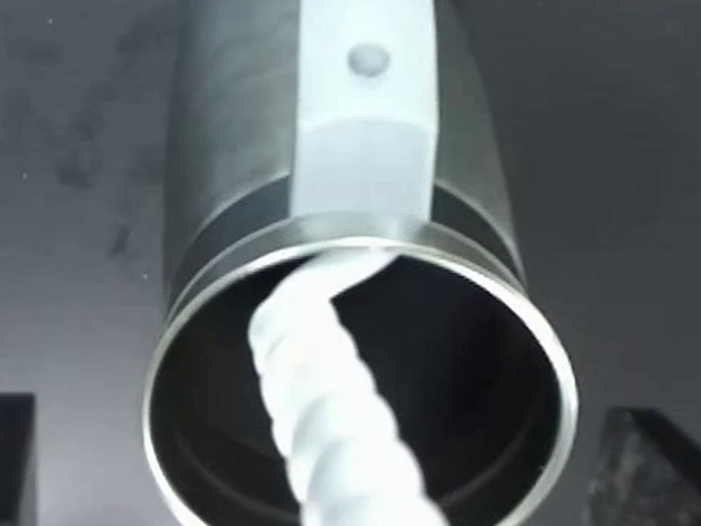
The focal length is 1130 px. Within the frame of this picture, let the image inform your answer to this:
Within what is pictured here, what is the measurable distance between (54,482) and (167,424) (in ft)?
1.032

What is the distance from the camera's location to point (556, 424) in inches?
9.80

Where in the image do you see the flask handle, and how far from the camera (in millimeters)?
(370, 19), 228 millimeters

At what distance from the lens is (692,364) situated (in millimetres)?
520

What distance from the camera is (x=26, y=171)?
450mm

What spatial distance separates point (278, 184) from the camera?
23.3cm

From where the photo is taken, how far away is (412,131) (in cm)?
21.7

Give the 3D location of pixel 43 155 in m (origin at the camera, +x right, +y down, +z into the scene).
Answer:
(-0.123, -0.044, 0.447)

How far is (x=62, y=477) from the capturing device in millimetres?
529

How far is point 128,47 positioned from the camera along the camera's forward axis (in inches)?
16.89

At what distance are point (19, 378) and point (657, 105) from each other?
0.286 meters

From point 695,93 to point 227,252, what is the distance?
0.947 ft

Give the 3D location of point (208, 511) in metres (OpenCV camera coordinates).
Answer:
(-0.030, 0.054, 0.241)

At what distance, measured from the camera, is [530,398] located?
0.853ft
